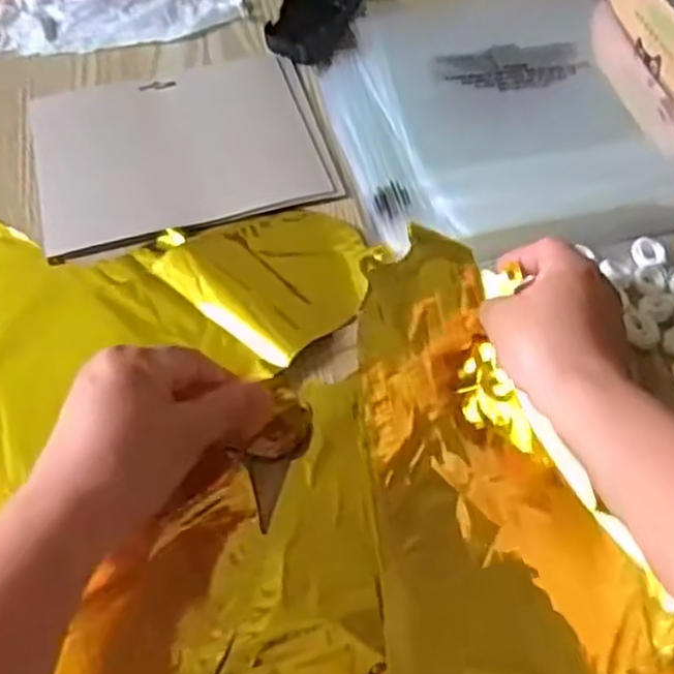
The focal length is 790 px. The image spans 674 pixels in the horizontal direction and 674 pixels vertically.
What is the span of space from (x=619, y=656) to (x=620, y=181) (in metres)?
0.32

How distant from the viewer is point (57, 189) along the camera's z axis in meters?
0.56

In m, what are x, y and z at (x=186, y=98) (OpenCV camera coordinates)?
(-0.119, -0.189, 0.620)

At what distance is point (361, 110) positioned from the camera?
581 mm

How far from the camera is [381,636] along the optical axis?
0.37 meters

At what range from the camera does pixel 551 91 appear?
0.58 metres

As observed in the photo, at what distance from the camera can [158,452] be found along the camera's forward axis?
0.36 metres

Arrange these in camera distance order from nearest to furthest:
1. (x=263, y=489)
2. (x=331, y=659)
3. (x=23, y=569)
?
(x=23, y=569)
(x=331, y=659)
(x=263, y=489)

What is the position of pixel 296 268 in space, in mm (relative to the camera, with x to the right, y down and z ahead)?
(-26, -44, 504)

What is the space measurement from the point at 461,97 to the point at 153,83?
0.809 feet

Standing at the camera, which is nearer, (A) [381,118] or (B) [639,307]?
(B) [639,307]

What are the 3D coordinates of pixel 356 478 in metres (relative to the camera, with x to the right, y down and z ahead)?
(0.010, 0.074, 0.420)

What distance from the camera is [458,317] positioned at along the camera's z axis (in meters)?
0.47

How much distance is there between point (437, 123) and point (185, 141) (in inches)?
7.56

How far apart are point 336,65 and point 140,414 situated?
364 millimetres

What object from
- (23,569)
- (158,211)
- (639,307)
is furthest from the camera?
(158,211)

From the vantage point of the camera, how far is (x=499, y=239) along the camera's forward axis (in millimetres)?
489

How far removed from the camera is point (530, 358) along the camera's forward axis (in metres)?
0.37

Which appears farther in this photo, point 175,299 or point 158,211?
point 158,211

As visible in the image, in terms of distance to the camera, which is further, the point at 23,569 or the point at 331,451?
the point at 331,451

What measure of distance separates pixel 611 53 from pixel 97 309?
47.2cm

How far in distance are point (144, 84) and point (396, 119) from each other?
0.691 feet

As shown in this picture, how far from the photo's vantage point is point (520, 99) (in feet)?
1.91
